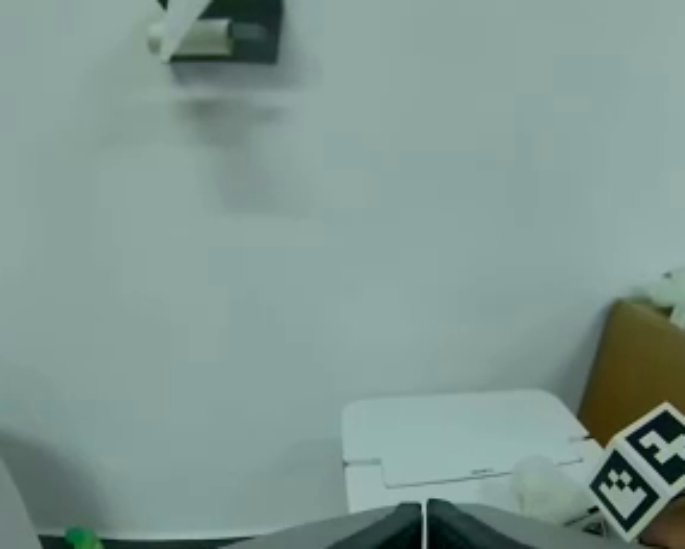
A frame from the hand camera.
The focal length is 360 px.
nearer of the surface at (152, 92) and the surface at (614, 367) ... surface at (152, 92)
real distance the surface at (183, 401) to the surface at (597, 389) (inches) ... 35.0
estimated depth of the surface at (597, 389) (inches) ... 27.1
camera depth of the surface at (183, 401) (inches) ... 24.3
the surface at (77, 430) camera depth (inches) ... 23.9
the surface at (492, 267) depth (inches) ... 24.2
